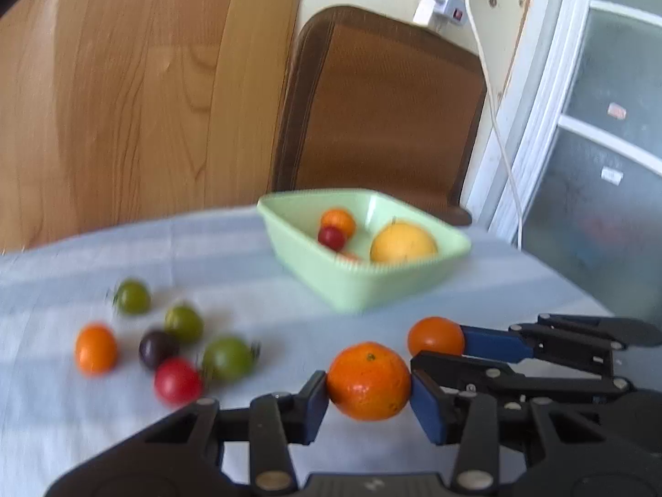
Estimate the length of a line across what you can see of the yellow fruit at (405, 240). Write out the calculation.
Real size ~ 5.4 cm
Opposite edges: (371, 246), (431, 236)
Size in the image = sqrt((431 - 371)**2 + (246 - 236)**2) = 61 px
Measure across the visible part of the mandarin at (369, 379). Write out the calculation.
Real size ~ 3.5 cm
Opposite edges: (369, 341), (369, 421)
Size in the image = 421 - 341 = 80 px
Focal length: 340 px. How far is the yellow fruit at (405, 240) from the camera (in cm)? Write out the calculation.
Depth = focal length * real size / size in the image = 340 * 5.4 / 61 = 30.1 cm
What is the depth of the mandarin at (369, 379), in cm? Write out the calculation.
Depth = focal length * real size / size in the image = 340 * 3.5 / 80 = 14.9 cm
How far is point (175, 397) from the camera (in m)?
0.16
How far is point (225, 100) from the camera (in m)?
0.33
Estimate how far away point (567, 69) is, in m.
0.44
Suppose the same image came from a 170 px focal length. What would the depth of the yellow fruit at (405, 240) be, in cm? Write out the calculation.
Depth = focal length * real size / size in the image = 170 * 5.4 / 61 = 15.0 cm
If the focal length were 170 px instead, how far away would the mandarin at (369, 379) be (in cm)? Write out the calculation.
Depth = focal length * real size / size in the image = 170 * 3.5 / 80 = 7.4 cm
